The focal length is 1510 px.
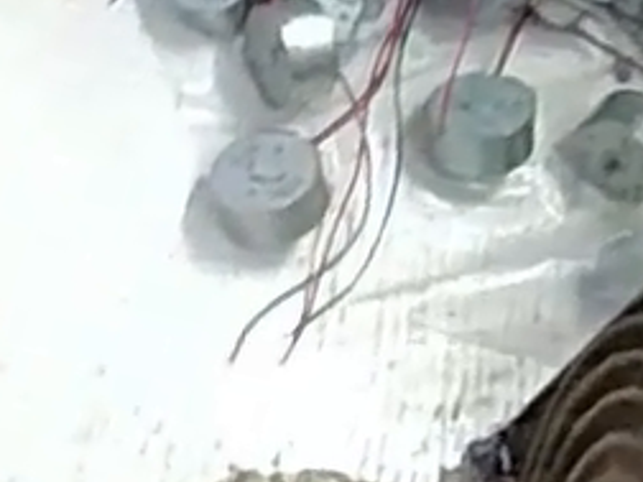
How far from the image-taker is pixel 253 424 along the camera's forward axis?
0.32 metres

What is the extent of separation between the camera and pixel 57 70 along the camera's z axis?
346 millimetres

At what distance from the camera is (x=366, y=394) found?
1.088 ft

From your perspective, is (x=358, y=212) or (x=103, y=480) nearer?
(x=103, y=480)

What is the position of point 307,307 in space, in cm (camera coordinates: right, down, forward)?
(-0.3, 1.5, 33.4)

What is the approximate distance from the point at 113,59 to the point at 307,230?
0.06 meters

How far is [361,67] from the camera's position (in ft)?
1.18

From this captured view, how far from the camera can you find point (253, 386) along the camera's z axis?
325 millimetres

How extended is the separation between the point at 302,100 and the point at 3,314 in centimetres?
8.5

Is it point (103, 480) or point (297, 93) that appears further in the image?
point (297, 93)

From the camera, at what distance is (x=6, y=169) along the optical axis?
331 mm

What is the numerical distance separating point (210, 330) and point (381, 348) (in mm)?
39

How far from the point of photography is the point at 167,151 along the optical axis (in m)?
0.34

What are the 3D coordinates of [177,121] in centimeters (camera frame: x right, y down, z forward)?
(-3.3, -2.8, 34.9)

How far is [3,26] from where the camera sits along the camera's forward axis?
349 mm

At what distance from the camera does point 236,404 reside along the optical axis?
0.32 m

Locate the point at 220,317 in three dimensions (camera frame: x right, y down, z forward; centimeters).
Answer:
(-2.2, 1.7, 33.0)

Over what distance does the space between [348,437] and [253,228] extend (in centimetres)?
5.1
